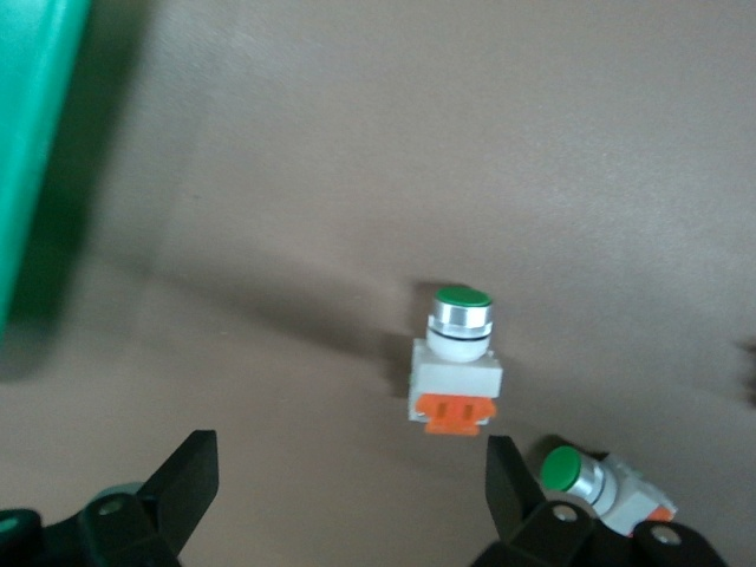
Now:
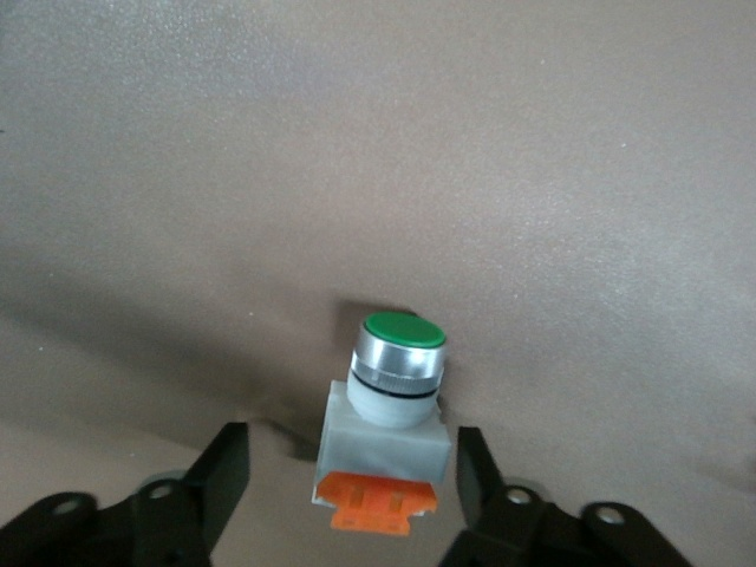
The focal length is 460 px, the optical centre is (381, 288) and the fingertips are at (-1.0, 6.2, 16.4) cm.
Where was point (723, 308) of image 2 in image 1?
[696, 262]
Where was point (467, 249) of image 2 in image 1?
[500, 239]
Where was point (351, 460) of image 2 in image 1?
[434, 385]
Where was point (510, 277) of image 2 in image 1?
[533, 254]
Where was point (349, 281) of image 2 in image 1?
[421, 269]
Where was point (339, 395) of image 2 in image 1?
[421, 346]
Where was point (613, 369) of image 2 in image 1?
[617, 313]
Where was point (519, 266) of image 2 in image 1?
[538, 246]
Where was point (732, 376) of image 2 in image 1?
[711, 311]
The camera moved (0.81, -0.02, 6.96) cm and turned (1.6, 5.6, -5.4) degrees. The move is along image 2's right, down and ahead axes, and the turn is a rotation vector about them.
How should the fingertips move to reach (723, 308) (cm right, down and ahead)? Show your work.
In image 1: (696, 262)
Lens distortion: small
With the camera's turn undone = (696, 262) rotated by (-1.6, -5.6, 5.4) degrees = (634, 302)
Disparity in x = 634 - 723 = -89 px
Pixels from centre = 634 - 381 = 253 px
Depth = (focal length · move right - pixels from centre · move ahead) / disparity = (460 · 0.81 - 253 · 6.96) / (-89) = (372.6 - 1760.88) / (-89) = -1388.28 / (-89) = 15.6 cm
Right of the camera ≈ 11.8 cm
Down from the camera ≈ 0.7 cm
From the fingertips = (right, down, depth) - fingertips = (11.8, 0.7, 15.6) - (-1.0, 6.2, 16.4) = (12.8, -5.5, -0.8) cm
Between the fingers? no
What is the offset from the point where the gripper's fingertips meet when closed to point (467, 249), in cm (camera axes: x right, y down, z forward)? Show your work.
In image 1: (500, 239)
Lens distortion: small, but the shift is too small to rely on once the turn is undone
Depth ≈ 14.5 cm
Right of the camera = (x - centre x) · depth / focal length = (467 - 381) · 14.5 / 460 = 2.7 cm
Down from the camera = (y - centre y) · depth / focal length = (249 - 288) · 14.5 / 460 = -1.2 cm
From the fingertips = (right, down, depth) - fingertips = (2.7, -1.2, 14.5) - (-1.0, 6.2, 16.4) = (3.7, -7.4, -1.9) cm
Between the fingers? no
